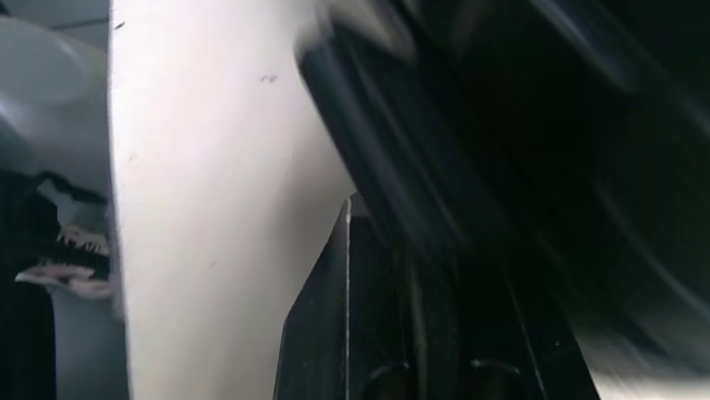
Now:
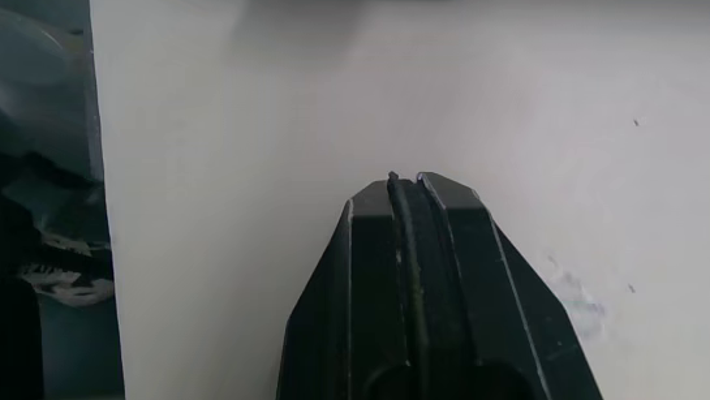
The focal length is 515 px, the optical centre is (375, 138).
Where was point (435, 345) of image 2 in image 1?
on the gripper
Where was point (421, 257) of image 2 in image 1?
on the gripper
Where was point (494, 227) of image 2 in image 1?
on the gripper
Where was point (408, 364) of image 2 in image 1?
on the gripper
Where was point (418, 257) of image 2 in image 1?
on the gripper
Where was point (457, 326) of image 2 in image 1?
on the gripper
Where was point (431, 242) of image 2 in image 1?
on the gripper
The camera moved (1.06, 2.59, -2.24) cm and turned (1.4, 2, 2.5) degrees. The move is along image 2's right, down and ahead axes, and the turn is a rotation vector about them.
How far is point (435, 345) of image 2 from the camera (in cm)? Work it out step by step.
Same point in image 1: it moves with the camera, so can't triangulate
Estimated depth ≈ 5.8 cm
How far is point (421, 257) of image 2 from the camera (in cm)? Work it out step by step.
Same point in image 1: it moves with the camera, so can't triangulate
Estimated depth ≈ 6.7 cm
